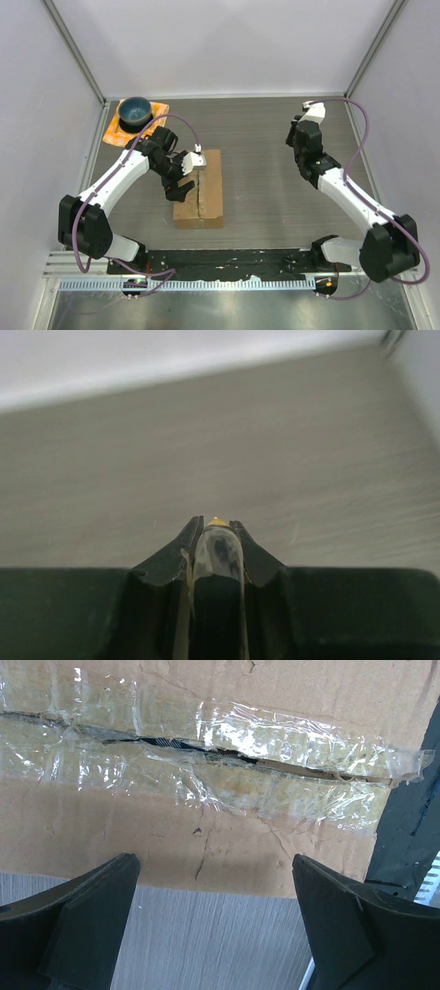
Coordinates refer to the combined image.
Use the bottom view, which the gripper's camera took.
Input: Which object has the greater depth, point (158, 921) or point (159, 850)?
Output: My answer is point (158, 921).
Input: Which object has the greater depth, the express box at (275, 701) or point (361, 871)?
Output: My answer is point (361, 871).
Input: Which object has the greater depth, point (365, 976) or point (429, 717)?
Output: My answer is point (429, 717).
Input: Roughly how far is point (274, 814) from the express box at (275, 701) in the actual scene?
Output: Looks like 2.3 inches.
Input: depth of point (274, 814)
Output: About 6.1 inches from the camera.
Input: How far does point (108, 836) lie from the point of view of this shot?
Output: Roughly 5.7 inches.
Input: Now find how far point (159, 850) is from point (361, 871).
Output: That's roughly 5.0 inches.
